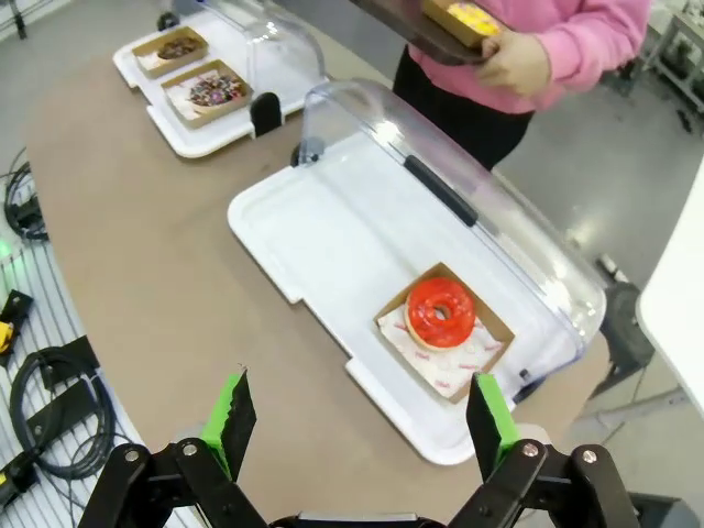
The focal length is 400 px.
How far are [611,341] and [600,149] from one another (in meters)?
1.665

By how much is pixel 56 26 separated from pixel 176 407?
142.12 inches

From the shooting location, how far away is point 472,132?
85.4 cm

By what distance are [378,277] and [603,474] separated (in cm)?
45.5

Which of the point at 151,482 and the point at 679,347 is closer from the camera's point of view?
the point at 151,482

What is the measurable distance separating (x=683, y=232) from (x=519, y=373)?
0.649 m

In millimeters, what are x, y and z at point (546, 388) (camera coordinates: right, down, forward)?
(269, 162, 489)

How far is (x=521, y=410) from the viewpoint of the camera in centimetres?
47.2

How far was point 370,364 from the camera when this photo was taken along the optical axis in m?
0.472

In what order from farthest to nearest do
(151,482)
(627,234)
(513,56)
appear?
1. (627,234)
2. (513,56)
3. (151,482)

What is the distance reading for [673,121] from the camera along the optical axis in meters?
2.654

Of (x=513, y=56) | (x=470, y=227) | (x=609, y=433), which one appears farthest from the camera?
(x=609, y=433)

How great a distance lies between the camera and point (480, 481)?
1.394 feet

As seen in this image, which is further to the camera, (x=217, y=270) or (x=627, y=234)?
(x=627, y=234)

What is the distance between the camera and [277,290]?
509 millimetres

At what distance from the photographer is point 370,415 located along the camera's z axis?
453mm

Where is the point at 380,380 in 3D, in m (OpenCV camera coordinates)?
(0.033, 0.129, 0.464)

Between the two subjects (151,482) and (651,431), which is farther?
(651,431)

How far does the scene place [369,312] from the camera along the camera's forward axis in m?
0.504

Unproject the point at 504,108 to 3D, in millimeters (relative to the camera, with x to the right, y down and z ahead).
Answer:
(324, -349, 753)

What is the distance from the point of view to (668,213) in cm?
203.5

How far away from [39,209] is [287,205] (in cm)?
58.1

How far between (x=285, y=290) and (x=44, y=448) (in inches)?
20.11
